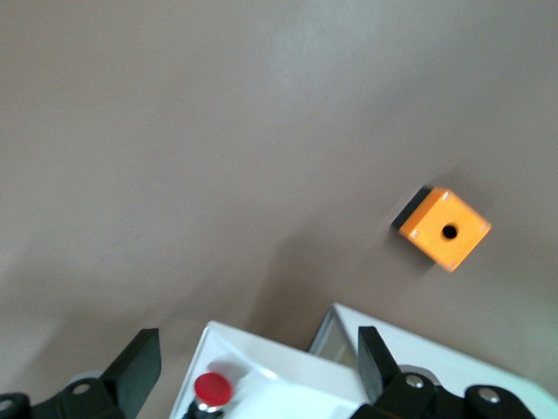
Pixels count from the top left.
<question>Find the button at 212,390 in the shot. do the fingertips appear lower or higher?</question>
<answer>higher</answer>
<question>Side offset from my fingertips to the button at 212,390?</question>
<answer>5.3 centimetres to the left</answer>
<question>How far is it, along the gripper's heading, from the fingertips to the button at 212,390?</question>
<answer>about 14.2 centimetres</answer>
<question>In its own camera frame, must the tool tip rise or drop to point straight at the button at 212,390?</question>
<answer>down</answer>
